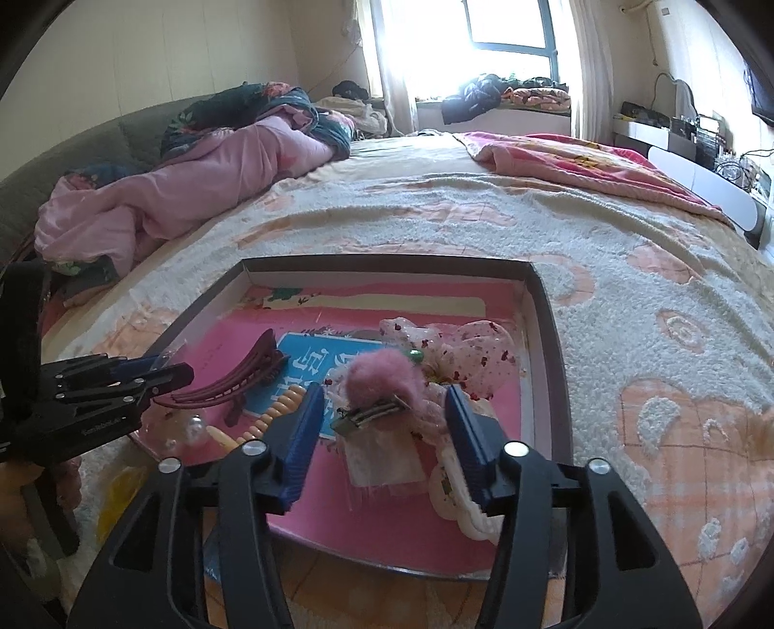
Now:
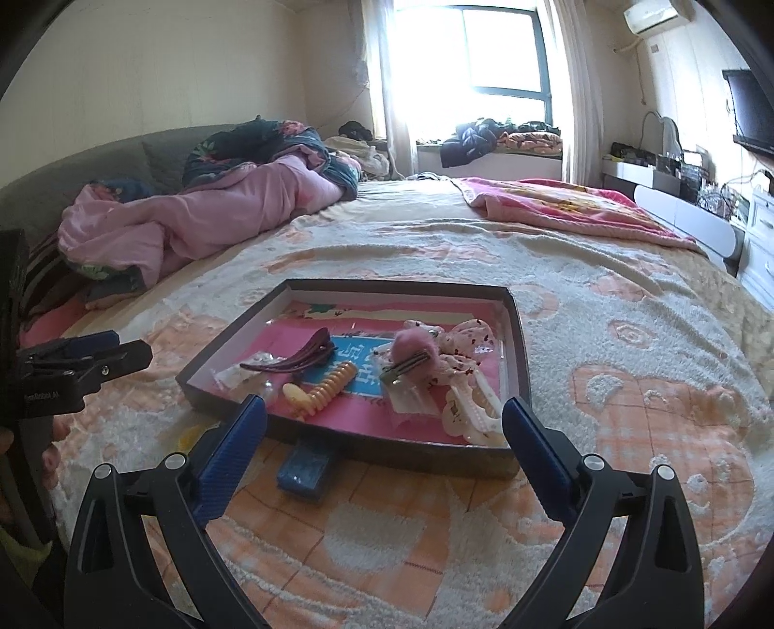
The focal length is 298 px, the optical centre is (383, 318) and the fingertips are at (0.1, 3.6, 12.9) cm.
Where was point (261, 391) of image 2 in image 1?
[188, 428]
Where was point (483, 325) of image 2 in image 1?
[500, 334]
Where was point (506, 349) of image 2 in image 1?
[531, 356]
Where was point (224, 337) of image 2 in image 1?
[165, 340]
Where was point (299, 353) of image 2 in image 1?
[235, 370]
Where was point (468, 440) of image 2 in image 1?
[464, 533]
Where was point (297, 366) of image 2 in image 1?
[232, 391]
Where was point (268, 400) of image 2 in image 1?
[197, 440]
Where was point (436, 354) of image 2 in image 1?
[416, 396]
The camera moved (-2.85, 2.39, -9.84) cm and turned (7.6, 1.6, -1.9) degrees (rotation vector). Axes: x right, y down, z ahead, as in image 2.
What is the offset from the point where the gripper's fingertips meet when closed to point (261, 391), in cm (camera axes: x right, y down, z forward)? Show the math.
In image 1: (188, 428)
Lens distortion: too large to triangulate
Depth ≈ 23.5 cm
Right of the camera ≈ -10.5 cm
Down from the camera ≈ 6.3 cm
Offset = (right, down, depth) − fingertips = (-10.5, 6.3, 23.5) − (0.1, 3.6, 12.9) = (-10.6, 2.7, 10.6) cm
Between the fingers? no
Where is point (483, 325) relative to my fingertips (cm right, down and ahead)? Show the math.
In image 1: (500, 334)
Lens distortion: small
Without the rotation = (500, 334) rotated by (-7.6, -1.6, 1.9) degrees = (491, 378)
Parallax in y = 378 − 325 = 53 px
Pixels from centre = 378 − 318 = 60 px
Depth = (focal length × move down − pixels from centre × move ahead) ÷ parallax = (298 × 2.39 − 60 × (-9.84)) ÷ 53 = (712.22 − (-590.4)) ÷ 53 = 1302.62 ÷ 53 = 24.6 cm
Right of the camera ≈ 8.6 cm
Down from the camera ≈ 0.7 cm
Offset = (right, down, depth) − fingertips = (8.6, 0.7, 24.6) − (0.1, 3.6, 12.9) = (8.5, -2.9, 11.7) cm
Between the fingers? no
